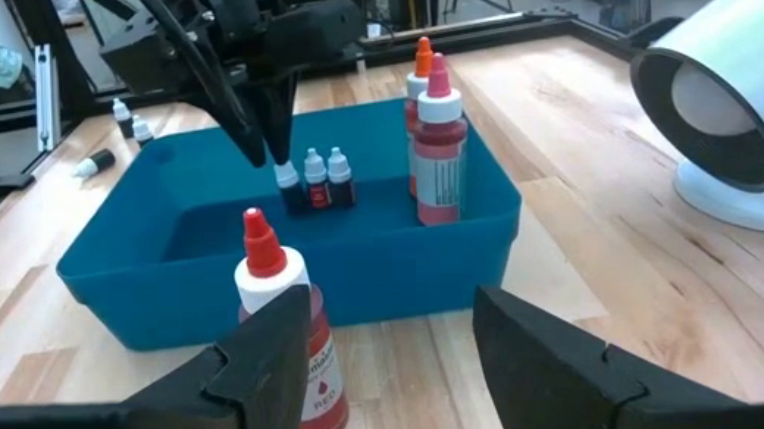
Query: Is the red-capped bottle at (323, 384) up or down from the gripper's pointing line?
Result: down
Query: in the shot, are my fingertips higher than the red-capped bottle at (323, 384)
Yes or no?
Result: yes
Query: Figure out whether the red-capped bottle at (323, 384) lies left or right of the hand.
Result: left
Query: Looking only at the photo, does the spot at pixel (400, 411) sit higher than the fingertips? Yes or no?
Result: no
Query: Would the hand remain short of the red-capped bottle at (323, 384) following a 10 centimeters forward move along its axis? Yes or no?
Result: no
